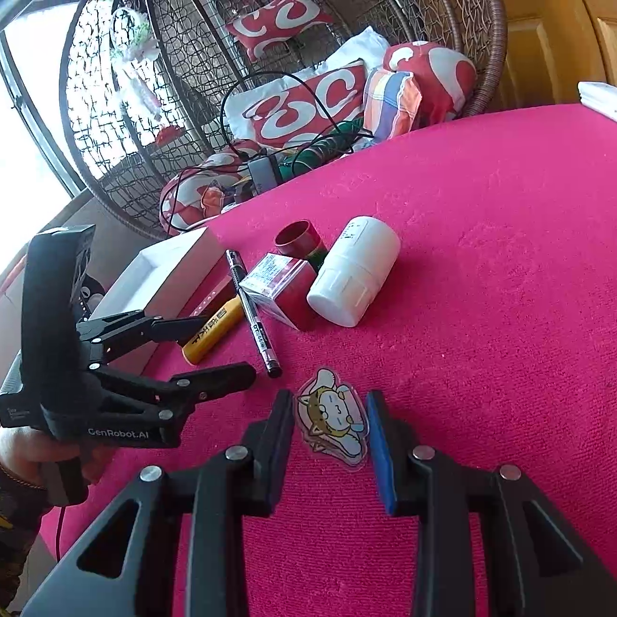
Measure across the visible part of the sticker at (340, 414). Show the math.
Physical size ≈ 3.0 cm
Endpoints: (310, 449), (358, 396)
Size in the image = √((358 − 310)² + (449 − 396)²) = 72 px
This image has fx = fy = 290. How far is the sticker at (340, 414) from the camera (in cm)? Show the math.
Depth = focal length × physical size ÷ size in the image = 290 × 3.0 ÷ 72 = 12.1 cm
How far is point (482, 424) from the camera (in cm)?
10.0
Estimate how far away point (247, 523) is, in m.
0.115
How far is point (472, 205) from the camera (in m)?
0.186
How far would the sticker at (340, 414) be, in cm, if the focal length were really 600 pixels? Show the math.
Depth = focal length × physical size ÷ size in the image = 600 × 3.0 ÷ 72 = 25.0 cm
